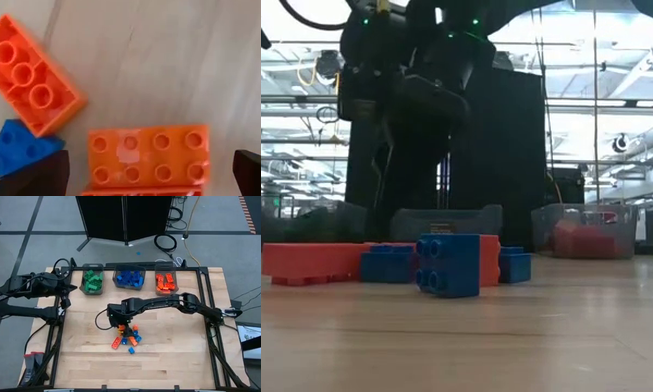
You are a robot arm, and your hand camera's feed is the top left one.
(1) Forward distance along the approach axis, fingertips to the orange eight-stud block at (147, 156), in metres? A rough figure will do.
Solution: ~0.02 m.
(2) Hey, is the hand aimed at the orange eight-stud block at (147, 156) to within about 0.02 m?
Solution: Yes.
